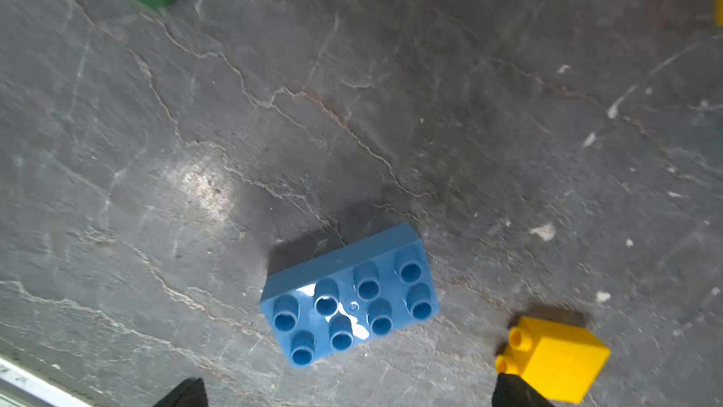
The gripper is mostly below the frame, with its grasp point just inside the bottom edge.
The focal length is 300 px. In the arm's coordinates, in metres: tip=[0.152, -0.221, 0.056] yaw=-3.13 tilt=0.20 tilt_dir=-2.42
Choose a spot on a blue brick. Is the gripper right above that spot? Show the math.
Blue brick: at (349, 301)
Where the gripper would land: (342, 350)
Gap right in the image: about 0.003 m
Gap up in the image: about 0.017 m
Image right, in the arm's axes = (cos(yaw), sin(yaw)) = (cos(-3.13), sin(-3.13)) = (-1.000, -0.012)
Image up, in the arm's axes = (-sin(yaw), cos(yaw)) = (0.012, -1.000)
Move = gap right * image right + gap up * image up = 0.003 * (-1.000, -0.012) + 0.017 * (0.012, -1.000) = (-0.003, -0.017) m
Goal = tip + move = (0.152, -0.221) + (-0.003, -0.017) = (0.149, -0.238) m
Length of the move = sqrt((-0.003)^2 + (-0.017)^2) = 0.017 m
Lined up (within 0.02 m)? 0.017 < 0.02, so yes
